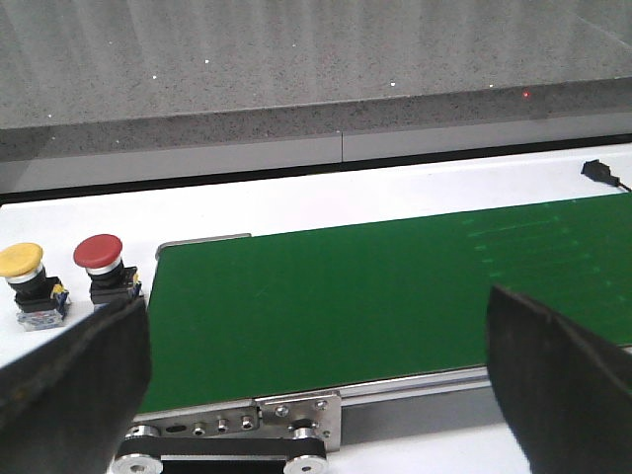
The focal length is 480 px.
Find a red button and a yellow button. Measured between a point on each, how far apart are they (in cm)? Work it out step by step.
Red button: at (97, 252), depth ≈ 40.0 cm
Yellow button: at (21, 259), depth ≈ 39.9 cm
Offset in the image plane ≈ 6.1 cm
Depth offset = 40.0 - 39.9 = 0.1 cm
Straight-line distance = sqrt(offset in the image plane^2 + depth offset^2) = sqrt(6.1^2 + 0.1^2) = 6.1 cm
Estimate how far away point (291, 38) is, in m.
0.714
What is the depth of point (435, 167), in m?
0.603
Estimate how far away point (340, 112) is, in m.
0.556
